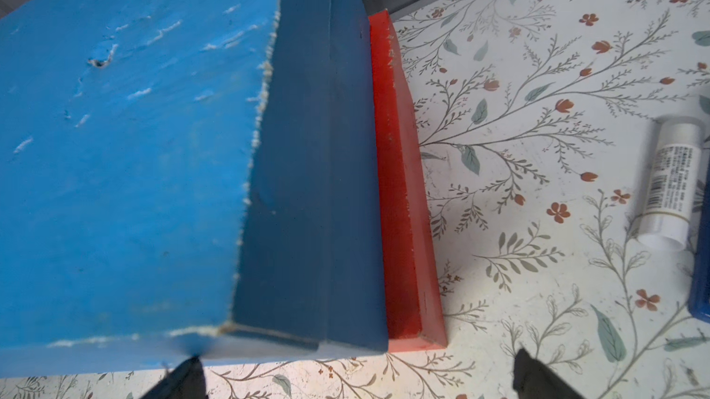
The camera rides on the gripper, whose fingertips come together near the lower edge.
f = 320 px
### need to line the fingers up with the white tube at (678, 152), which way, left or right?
Looks like right.

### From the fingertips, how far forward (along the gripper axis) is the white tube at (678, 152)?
Approximately 16.1 cm.

